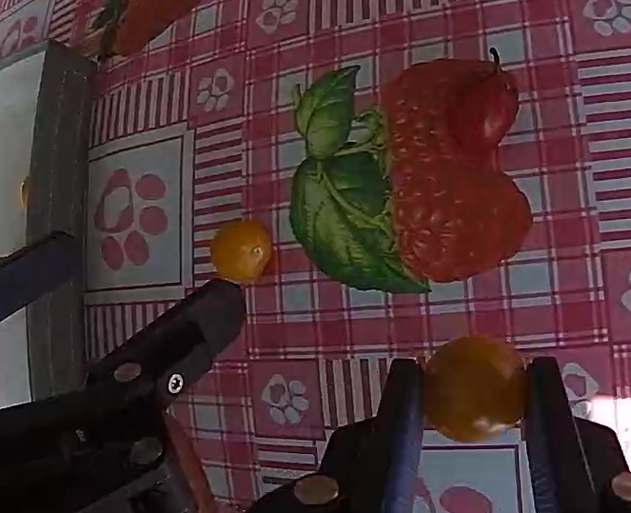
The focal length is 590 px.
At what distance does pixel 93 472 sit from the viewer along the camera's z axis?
10.6 cm

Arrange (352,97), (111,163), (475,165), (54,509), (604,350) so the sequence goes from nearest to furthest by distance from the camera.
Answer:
(54,509) < (604,350) < (475,165) < (352,97) < (111,163)

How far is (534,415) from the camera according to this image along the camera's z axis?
9.8cm

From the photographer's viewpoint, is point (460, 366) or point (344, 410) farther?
point (344, 410)

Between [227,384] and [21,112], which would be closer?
[227,384]

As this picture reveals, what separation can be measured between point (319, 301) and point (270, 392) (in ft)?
0.127

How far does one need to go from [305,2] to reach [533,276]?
0.450ft

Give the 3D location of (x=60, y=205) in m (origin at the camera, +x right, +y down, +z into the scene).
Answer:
(-0.119, -0.021, 0.251)

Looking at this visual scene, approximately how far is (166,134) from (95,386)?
0.478 ft

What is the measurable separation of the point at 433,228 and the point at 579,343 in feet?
0.191

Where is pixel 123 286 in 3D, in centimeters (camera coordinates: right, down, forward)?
(-8.5, 1.4, 24.7)

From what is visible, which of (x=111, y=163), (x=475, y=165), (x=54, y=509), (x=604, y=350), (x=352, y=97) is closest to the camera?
(x=54, y=509)

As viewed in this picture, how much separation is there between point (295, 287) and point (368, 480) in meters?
0.124

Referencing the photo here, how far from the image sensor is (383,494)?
8.1cm

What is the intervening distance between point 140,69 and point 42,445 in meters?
0.193

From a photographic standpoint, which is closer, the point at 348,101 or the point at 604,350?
the point at 604,350

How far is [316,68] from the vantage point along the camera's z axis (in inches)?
8.27

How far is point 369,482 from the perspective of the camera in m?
0.085

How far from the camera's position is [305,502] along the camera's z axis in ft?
0.261

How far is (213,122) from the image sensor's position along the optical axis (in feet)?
0.760

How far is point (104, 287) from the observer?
254 millimetres

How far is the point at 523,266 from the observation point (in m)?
0.169

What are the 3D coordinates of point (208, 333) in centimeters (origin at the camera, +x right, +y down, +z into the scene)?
(-2.9, 2.0, 15.5)
